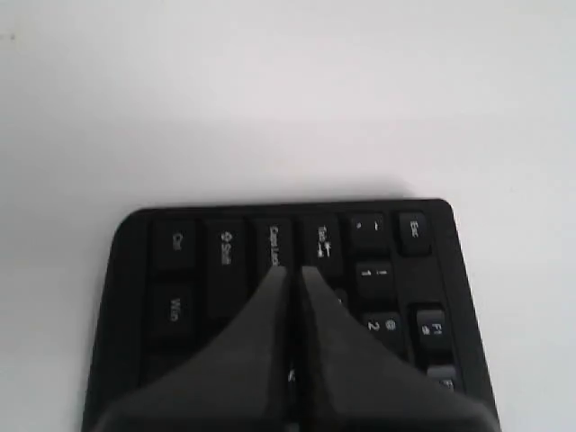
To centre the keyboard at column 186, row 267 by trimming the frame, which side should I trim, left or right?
Right
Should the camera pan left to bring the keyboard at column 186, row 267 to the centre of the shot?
Yes
